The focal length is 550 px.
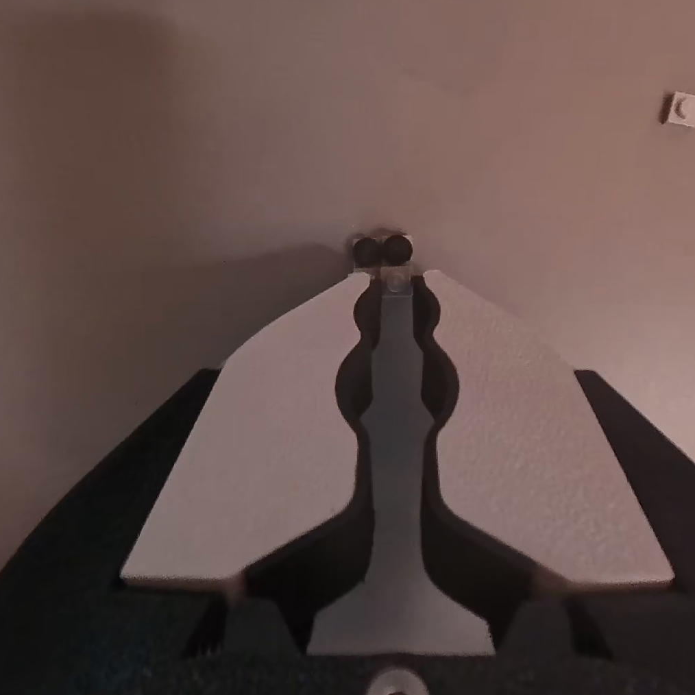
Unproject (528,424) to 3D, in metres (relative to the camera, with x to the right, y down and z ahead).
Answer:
(0.028, 0.011, 0.083)

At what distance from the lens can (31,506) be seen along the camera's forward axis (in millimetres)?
178

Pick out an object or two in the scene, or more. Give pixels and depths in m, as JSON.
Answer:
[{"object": "bench", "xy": [238, 85], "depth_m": 0.152}, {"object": "white one-stud plate", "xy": [685, 110], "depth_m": 0.132}]

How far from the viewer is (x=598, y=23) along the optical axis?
13.6cm

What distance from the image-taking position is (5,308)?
17.0 centimetres

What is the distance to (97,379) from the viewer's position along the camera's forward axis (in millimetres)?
170

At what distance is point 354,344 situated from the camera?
102 millimetres

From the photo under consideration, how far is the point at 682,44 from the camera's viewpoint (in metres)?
0.13

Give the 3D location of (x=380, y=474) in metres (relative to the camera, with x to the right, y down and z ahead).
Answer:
(0.011, 0.035, 0.162)

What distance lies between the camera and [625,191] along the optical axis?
0.463 feet

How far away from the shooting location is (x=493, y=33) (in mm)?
140
